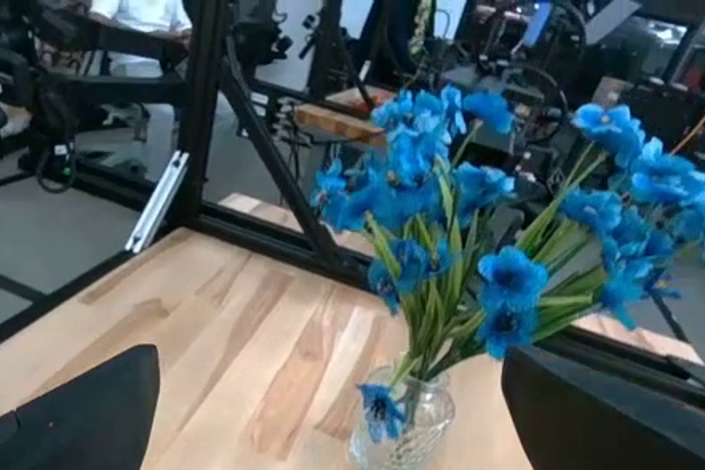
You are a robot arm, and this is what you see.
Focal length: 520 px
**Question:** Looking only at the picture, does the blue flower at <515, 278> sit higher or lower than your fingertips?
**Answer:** higher

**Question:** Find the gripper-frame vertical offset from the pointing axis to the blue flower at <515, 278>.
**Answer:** down 0.035 m

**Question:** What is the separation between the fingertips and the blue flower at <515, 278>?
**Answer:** 0.187 m

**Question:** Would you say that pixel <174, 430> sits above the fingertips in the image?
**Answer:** no

